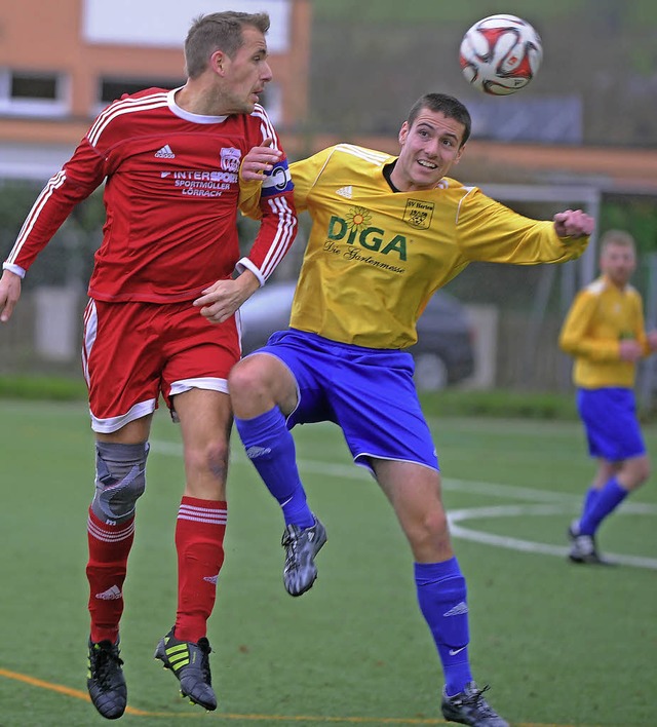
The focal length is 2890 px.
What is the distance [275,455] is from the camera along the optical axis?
11773 mm

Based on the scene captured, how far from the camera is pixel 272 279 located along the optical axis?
4962cm

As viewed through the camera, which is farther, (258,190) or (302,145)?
(302,145)

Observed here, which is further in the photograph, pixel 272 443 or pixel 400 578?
pixel 400 578

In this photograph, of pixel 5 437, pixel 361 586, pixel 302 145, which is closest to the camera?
pixel 361 586

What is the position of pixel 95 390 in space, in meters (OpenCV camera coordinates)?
(-0.96, 0.11, 12.00)

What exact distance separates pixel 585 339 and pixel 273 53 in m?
44.5

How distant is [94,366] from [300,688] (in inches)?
110

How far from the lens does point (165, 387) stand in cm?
1188

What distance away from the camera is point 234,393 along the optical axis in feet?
38.0

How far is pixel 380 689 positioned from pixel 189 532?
314 centimetres

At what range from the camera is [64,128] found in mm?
62219

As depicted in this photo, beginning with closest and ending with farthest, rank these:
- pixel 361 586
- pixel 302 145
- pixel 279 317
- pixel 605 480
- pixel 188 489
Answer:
1. pixel 188 489
2. pixel 361 586
3. pixel 605 480
4. pixel 279 317
5. pixel 302 145

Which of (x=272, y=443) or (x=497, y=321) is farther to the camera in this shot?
(x=497, y=321)

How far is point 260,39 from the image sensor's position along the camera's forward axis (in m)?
11.7

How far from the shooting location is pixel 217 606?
58.4 feet

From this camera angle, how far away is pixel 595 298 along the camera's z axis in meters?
22.8

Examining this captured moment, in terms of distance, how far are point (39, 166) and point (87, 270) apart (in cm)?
1293

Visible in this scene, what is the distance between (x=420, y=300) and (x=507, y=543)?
10480 millimetres

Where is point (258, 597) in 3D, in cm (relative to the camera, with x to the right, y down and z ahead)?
(-45, 150, 1853)

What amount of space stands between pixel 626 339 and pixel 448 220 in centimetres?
1051

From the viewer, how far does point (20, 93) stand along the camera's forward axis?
7394 cm

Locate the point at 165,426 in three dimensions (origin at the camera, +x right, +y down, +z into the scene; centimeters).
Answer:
(-213, 83, 3797)
